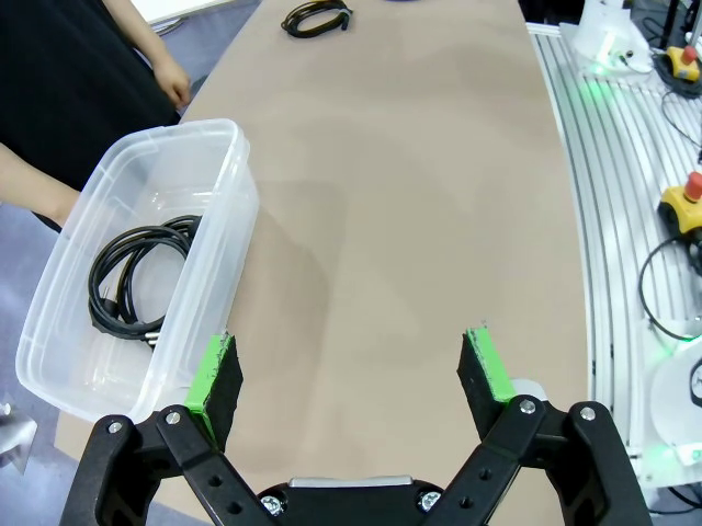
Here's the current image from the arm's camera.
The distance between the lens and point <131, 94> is 59.6 cm.
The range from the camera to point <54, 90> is 46.1 cm.
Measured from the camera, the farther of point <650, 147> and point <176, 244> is point <650, 147>.
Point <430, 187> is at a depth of 45.4 cm.
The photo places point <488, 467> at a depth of 7.6 cm.
